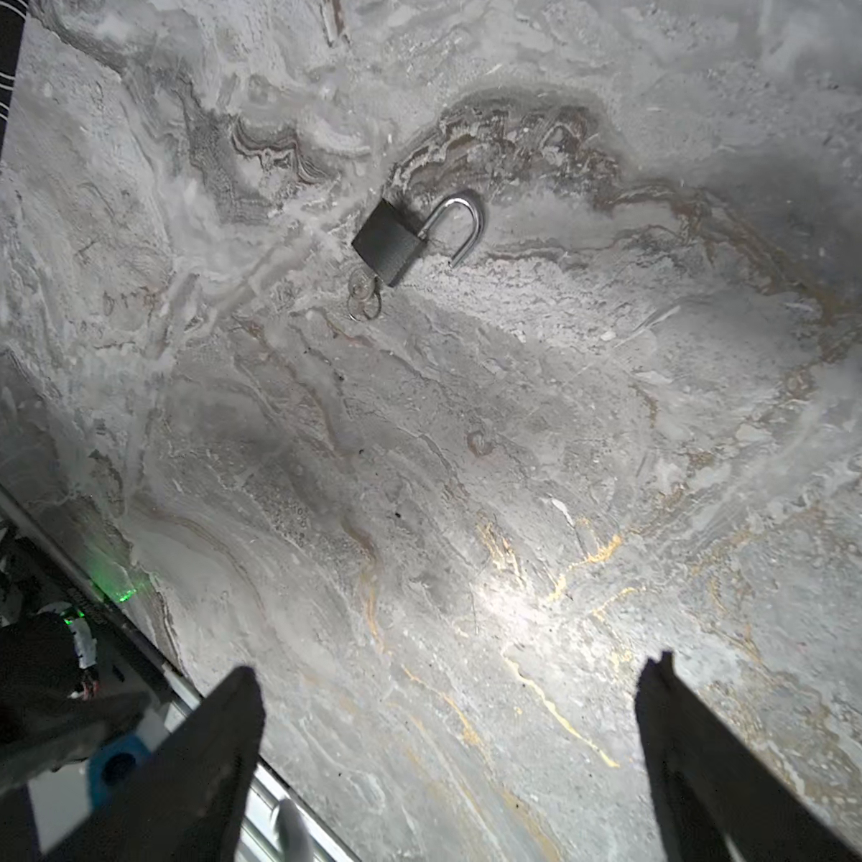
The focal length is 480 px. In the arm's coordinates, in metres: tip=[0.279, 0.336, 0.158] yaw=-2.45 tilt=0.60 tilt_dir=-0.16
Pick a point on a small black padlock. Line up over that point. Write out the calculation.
Small black padlock: at (385, 243)
Where the gripper would land: (572, 524)
Gap right in the picture ≈ -0.092 m
Gap up in the picture ≈ 0.131 m
Picture right, in the arm's axes = (cos(yaw), sin(yaw)) = (cos(-2.45), sin(-2.45)) = (-0.770, -0.638)
Picture up, in the arm's axes = (-sin(yaw), cos(yaw)) = (0.638, -0.770)
Move = gap right · picture right + gap up · picture up = -0.092 · (-0.770, -0.638) + 0.131 · (0.638, -0.770) = (0.154, -0.042) m
Target = tip + move = (0.279, 0.336) + (0.154, -0.042) = (0.433, 0.294) m
Length of the move = √(0.154² + (-0.042)²) = 0.160 m
Lined up before the move (within 0.02 m)? 0.160 ≥ 0.02, so no
